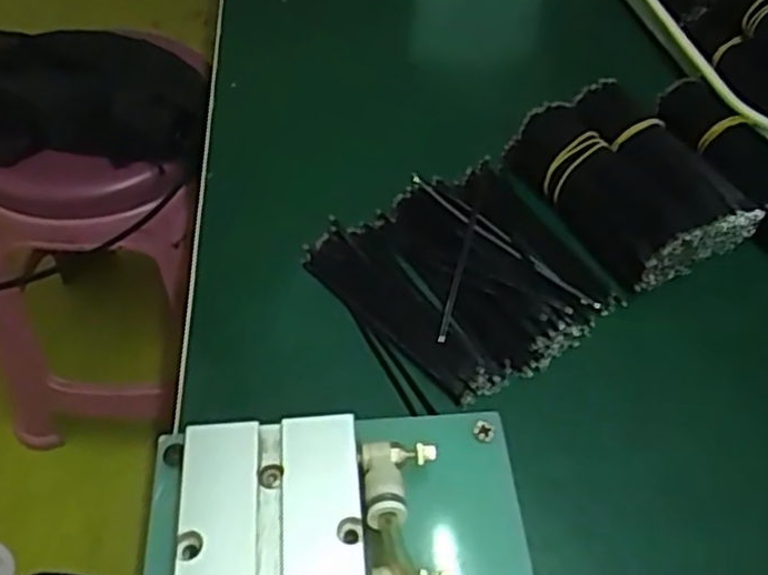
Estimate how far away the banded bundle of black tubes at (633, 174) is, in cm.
36.9
